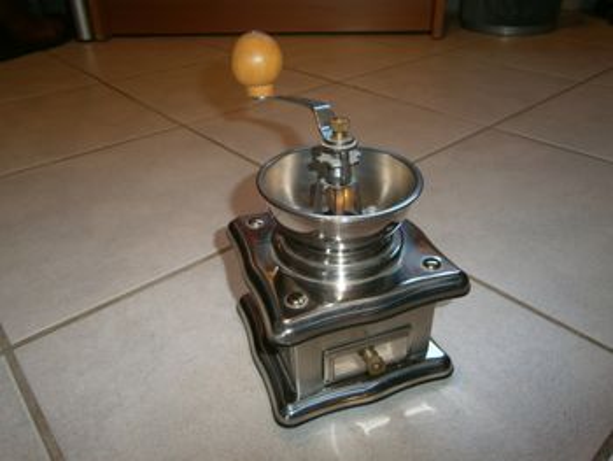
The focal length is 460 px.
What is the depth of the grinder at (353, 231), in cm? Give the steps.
Edges: (256, 30), (379, 399)
Actual size ≈ 24.5 cm
Size in pixels = √((379 − 256)² + (399 − 30)²) = 389 px
Depth = focal length × actual size ÷ size in pixels = 460 × 24.5 ÷ 389 = 29.0 cm
